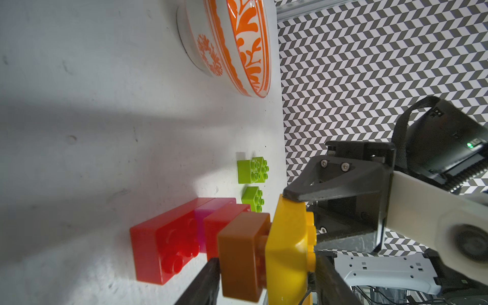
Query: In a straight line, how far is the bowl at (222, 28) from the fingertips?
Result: My estimate: 136 mm.
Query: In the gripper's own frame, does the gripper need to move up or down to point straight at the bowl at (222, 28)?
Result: You'd move up.
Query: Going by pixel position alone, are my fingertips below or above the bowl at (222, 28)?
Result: The fingertips appear below the bowl at (222, 28) in the 2D image.
